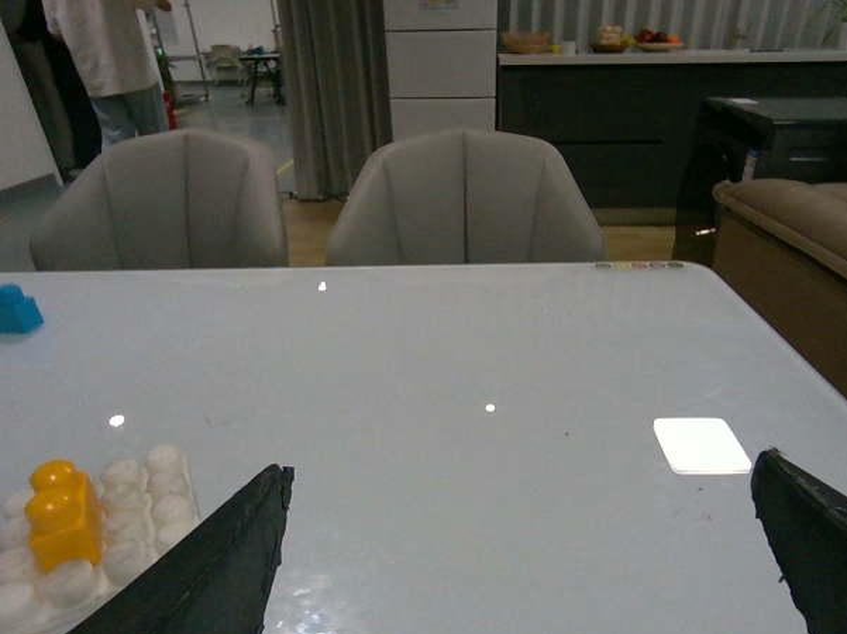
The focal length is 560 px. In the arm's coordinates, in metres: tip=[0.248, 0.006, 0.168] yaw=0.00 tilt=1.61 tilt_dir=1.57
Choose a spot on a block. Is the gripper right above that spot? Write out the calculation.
Block: at (61, 514)
Going straight down, the gripper lands: below the image
Offset right in the image ≈ -0.266 m
Offset up in the image ≈ 0.187 m
Image right, in the arm's axes = (cos(yaw), sin(yaw)) = (cos(0.00), sin(0.00)) = (1.000, 0.000)
Image up, in the arm's axes = (-sin(yaw), cos(yaw)) = (0.000, 1.000)
Move = offset right * image right + offset up * image up = -0.266 * (1.000, 0.000) + 0.187 * (0.000, 1.000) = (-0.266, 0.187) m
New position = tip + move = (0.248, 0.006) + (-0.266, 0.187) = (-0.018, 0.193) m
Length of the move = sqrt((-0.266)^2 + 0.187^2) = 0.325 m
Lined up (within 0.02 m)? 0.325 >= 0.02, so no
